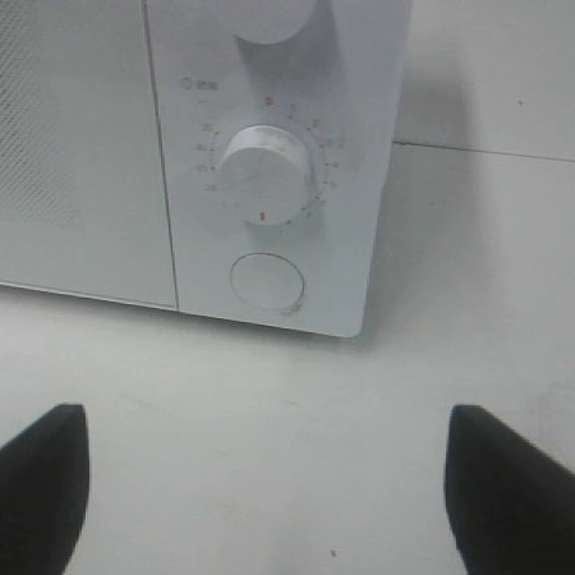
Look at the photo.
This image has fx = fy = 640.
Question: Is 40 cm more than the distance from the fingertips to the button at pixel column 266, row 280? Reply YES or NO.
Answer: YES

